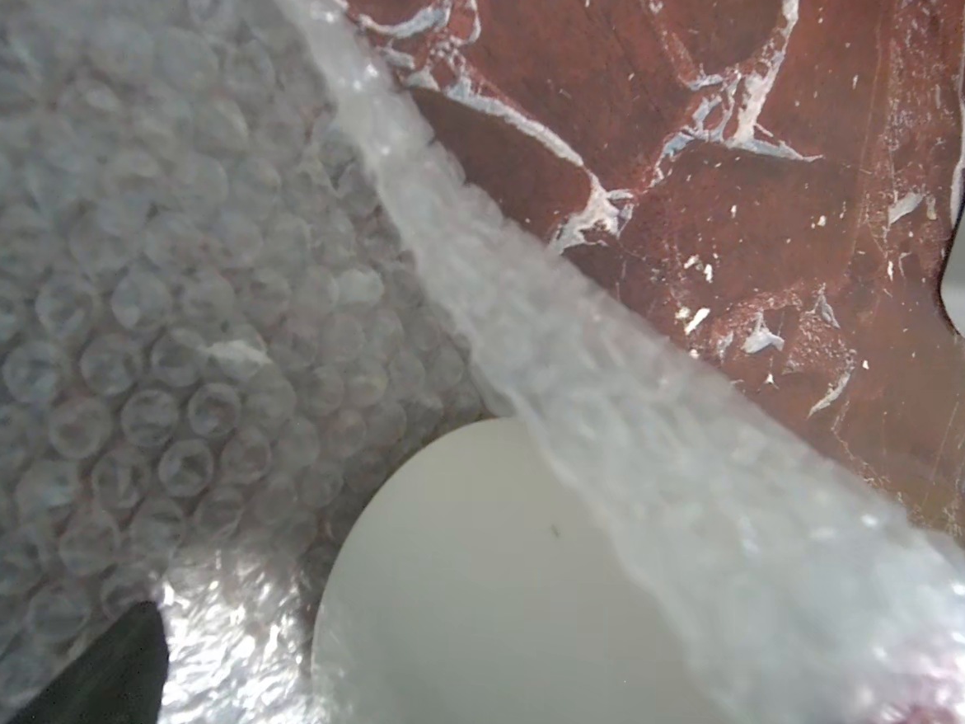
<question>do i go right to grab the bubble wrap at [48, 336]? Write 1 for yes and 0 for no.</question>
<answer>0</answer>
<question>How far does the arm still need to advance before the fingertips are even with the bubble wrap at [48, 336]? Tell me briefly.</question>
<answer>About 1.6 centimetres.</answer>
